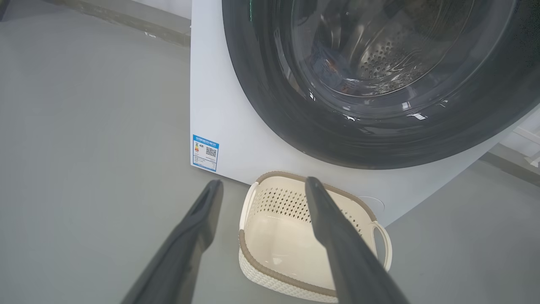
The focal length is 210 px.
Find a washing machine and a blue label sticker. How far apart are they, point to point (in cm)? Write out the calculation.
Washing machine: at (359, 93), depth ≈ 35.1 cm
Blue label sticker: at (205, 147), depth ≈ 48.3 cm
Difference across the image ≈ 31.7 cm
Depth difference = 48.3 - 35.1 = 13.2 cm
Straight-line distance = √(difference across the image² + depth difference²) = √(31.7² + 13.2²) = 34.3 cm
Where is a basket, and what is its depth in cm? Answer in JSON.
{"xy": [282, 253], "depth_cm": 46.2}
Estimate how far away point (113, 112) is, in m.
0.612
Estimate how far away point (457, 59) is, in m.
0.292
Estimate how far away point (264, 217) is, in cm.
50.8
